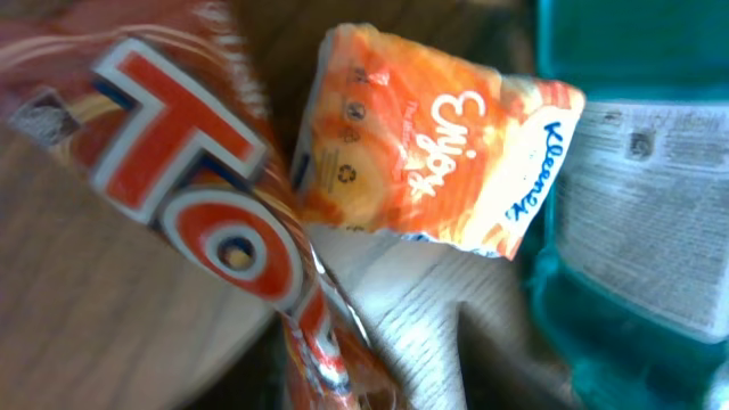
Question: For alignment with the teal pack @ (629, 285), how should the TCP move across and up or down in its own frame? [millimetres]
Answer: Right by 77 millimeters, up by 7 millimeters

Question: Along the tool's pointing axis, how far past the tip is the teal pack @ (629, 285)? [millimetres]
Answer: ~14 millimeters

